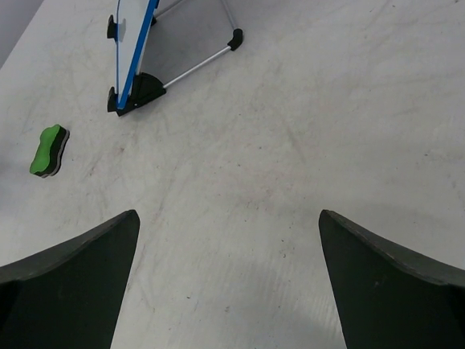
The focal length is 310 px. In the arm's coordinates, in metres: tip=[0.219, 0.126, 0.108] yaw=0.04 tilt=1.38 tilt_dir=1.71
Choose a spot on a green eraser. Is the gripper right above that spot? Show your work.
Green eraser: pixel (46, 162)
Going straight down, the gripper lands at: (290, 262)
Gap right in the image ~ -0.303 m
Gap up in the image ~ 0.154 m
Image right, in the arm's axes = (cos(yaw), sin(yaw)) = (cos(0.04), sin(0.04)) = (0.999, 0.040)
Image up, in the arm's axes = (-sin(yaw), cos(yaw)) = (-0.040, 0.999)
Move = gap right * image right + gap up * image up = -0.303 * (0.999, 0.040) + 0.154 * (-0.040, 0.999) = (-0.309, 0.142) m
New position = tip + move = (0.219, 0.126) + (-0.309, 0.142) = (-0.090, 0.268) m
Distance to move = sqrt((-0.309)**2 + 0.142**2) = 0.340 m
Lined up (within 0.02 m)? 0.340 >= 0.02, so no
